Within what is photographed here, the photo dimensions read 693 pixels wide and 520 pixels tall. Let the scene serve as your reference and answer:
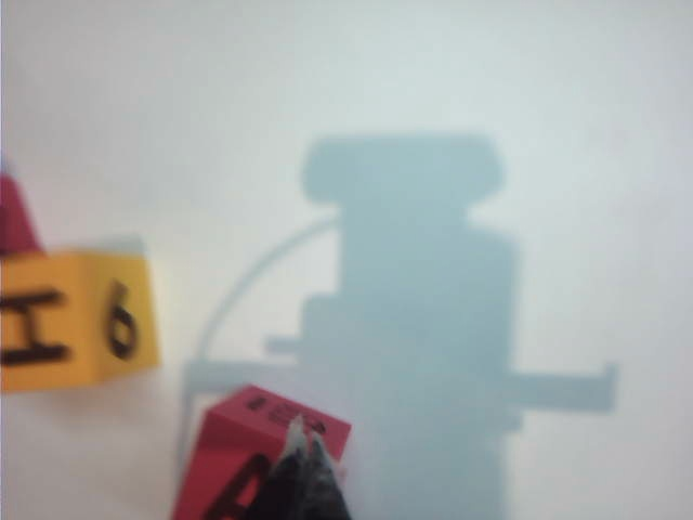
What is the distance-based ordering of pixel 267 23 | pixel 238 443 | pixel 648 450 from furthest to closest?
1. pixel 267 23
2. pixel 648 450
3. pixel 238 443

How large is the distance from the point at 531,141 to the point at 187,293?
0.170 m

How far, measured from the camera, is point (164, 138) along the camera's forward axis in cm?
23.6

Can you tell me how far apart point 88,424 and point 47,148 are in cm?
13.5

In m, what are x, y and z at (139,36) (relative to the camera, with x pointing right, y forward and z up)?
(-0.102, 0.237, 0.107)

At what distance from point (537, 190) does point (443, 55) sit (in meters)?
0.072

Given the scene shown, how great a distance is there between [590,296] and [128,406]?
217mm

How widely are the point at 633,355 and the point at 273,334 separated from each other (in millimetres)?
156

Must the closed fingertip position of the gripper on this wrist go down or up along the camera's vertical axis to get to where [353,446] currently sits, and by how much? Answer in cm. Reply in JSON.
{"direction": "down", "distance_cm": 4.8}

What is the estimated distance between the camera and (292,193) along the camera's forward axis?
22.8 centimetres

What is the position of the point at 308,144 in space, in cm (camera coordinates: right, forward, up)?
(-2.1, 22.7, 5.2)

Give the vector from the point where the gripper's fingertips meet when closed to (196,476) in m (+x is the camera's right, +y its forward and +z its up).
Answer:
(-0.048, 0.084, -0.042)

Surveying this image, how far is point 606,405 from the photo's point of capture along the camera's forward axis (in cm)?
20.9

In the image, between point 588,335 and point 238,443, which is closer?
point 238,443

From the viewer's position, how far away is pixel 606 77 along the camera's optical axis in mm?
210

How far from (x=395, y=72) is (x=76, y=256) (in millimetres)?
153

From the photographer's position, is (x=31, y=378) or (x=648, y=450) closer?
(x=31, y=378)

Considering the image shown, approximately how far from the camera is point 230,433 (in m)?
0.178

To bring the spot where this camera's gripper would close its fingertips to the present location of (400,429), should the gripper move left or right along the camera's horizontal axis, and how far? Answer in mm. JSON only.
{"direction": "right", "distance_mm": 30}

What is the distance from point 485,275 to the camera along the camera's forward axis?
216 mm

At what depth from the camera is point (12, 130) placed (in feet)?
0.806

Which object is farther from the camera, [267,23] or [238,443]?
[267,23]

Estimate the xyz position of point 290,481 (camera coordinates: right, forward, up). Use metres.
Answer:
(-0.010, 0.082, -0.037)

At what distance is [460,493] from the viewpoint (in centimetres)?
21.6

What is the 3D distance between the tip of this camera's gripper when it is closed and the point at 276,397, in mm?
131

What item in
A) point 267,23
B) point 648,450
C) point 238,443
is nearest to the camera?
point 238,443

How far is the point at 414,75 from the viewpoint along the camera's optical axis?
22.1cm
